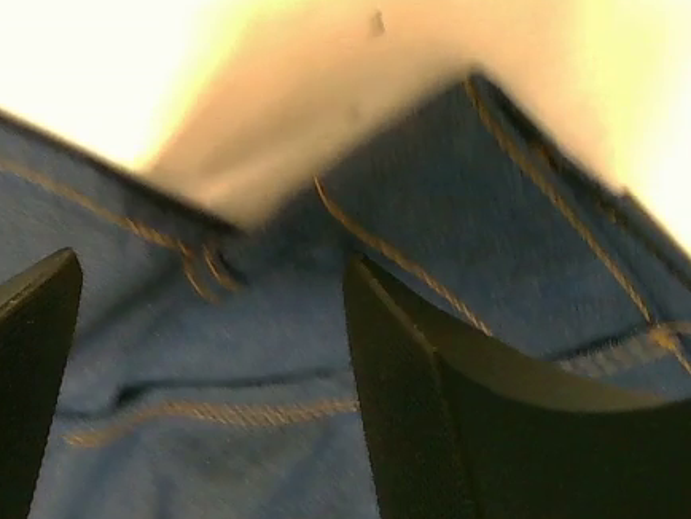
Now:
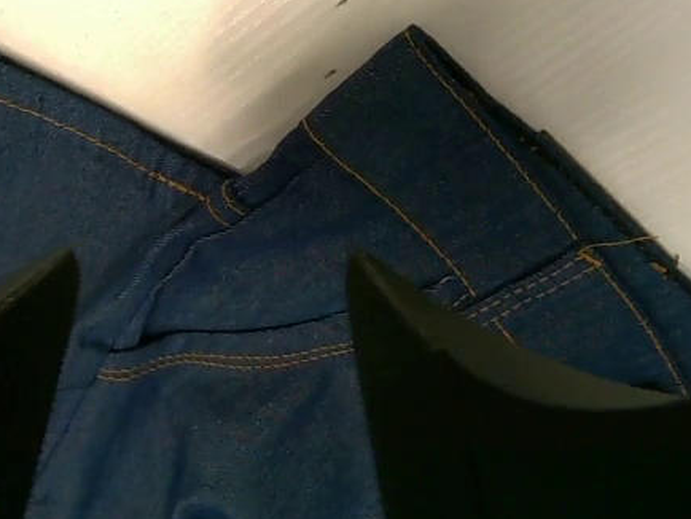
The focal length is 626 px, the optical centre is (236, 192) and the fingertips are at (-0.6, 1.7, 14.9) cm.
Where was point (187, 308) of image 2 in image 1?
[167, 363]
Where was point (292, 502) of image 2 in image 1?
out of view
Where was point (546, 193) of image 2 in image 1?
[620, 266]
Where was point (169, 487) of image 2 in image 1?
out of view
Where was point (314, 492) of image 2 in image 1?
out of view
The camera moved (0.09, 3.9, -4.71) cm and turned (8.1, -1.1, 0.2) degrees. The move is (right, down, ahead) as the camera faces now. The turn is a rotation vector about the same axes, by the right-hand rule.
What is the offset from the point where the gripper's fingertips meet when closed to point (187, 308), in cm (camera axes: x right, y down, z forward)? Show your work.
Match in image 1: (167, 363)
Lens distortion: small
With the camera's turn undone = (167, 363) rotated by (-8.1, 1.1, -0.2) degrees = (177, 462)
Disparity in y = 462 - 308 = 154 px
Pixels from centre = 462 - 192 = 270 px
Depth = (focal length × move down - pixels from centre × move ahead) / disparity = (626 × 3.9 - 270 × (-4.71)) / 154 = (2441.4 - (-1271.7)) / 154 = 3713.1 / 154 = 24.1 cm
Right of the camera = (x - centre x) × depth / focal length = (187 - 236) × 24.1 / 626 = -1.9 cm
Down from the camera = (y - centre y) × depth / focal length = (308 - 192) × 24.1 / 626 = 4.5 cm
From the fingertips = (right, down, depth) - fingertips = (-1.9, 4.5, 24.1) - (-0.6, 1.7, 14.9) = (-1.3, 2.8, 9.2) cm
If I closed now, would that point be between the fingertips? no
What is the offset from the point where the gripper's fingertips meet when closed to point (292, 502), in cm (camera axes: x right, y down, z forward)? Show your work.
Match in image 1: out of view, so can't triangulate
Depth by eye ≈ 27.6 cm
Right of the camera = (x - centre x) × depth / focal length = (292 - 236) × 27.6 / 626 = 2.5 cm
Down from the camera = (y - centre y) × depth / focal length = (502 - 192) × 27.6 / 626 = 13.7 cm
From the fingertips = (right, down, depth) - fingertips = (2.5, 13.7, 27.6) - (-0.6, 1.7, 14.9) = (3.1, 12.0, 12.7) cm
If I closed now, would that point be between the fingertips? no
